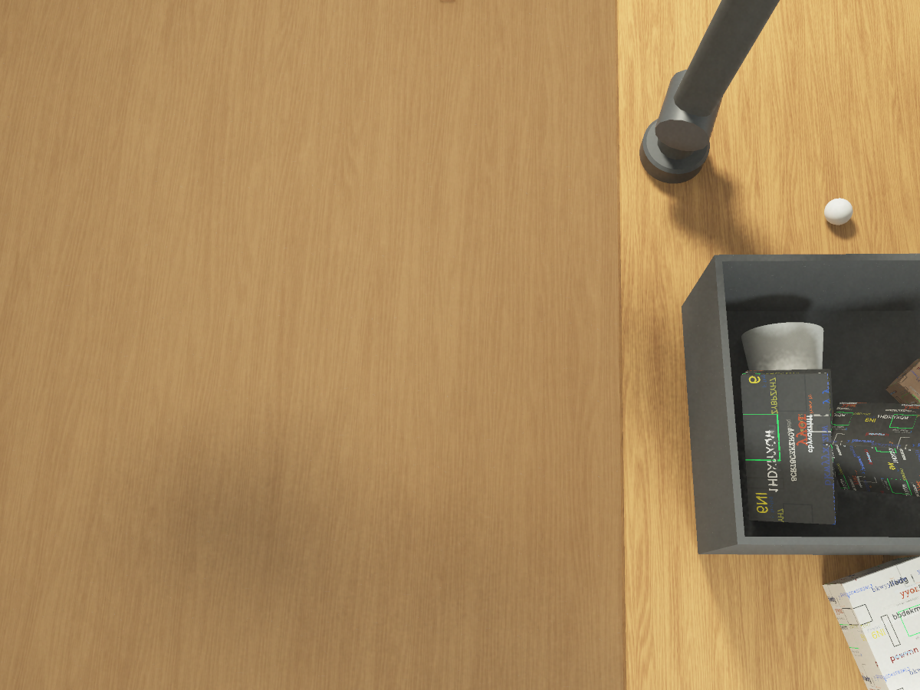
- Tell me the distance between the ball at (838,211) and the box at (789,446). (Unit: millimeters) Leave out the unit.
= 332
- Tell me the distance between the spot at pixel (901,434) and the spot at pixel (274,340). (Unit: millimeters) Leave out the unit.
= 1373
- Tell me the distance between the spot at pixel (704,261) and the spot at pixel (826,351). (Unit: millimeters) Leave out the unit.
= 183
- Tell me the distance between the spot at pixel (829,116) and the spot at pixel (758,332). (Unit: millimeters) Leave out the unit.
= 359
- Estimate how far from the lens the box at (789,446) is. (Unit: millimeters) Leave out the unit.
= 952
